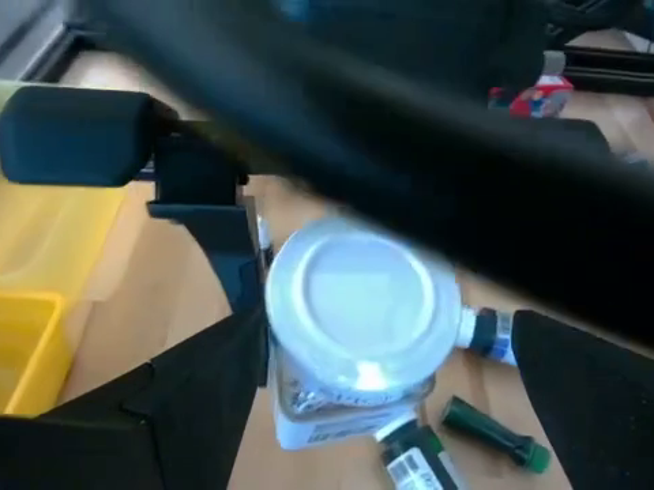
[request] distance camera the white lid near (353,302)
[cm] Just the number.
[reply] 10
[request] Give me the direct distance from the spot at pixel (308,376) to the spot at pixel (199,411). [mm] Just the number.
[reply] 29
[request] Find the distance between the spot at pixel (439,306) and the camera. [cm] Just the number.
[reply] 10
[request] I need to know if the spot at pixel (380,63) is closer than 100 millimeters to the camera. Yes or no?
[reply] yes
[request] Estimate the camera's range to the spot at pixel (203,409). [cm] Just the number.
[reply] 7
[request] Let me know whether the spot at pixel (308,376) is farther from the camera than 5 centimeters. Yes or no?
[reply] yes
